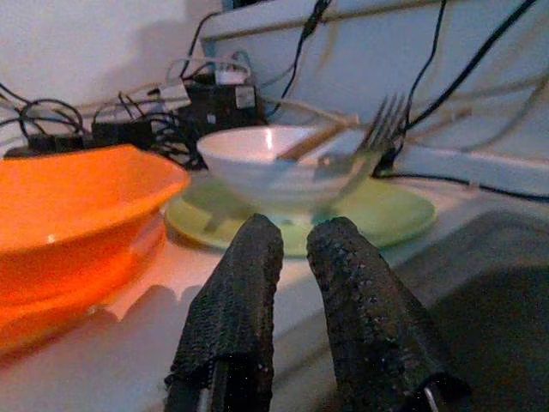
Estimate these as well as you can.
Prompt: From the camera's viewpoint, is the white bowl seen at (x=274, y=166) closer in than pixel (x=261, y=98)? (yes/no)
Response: Yes.

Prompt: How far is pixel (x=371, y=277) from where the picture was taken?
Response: 0.071 m, roughly.

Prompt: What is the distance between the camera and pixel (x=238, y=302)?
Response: About 0.065 m from the camera.

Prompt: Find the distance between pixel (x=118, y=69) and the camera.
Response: Somewhere near 0.643 m.

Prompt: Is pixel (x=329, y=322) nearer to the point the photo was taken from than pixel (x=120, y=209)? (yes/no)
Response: Yes.

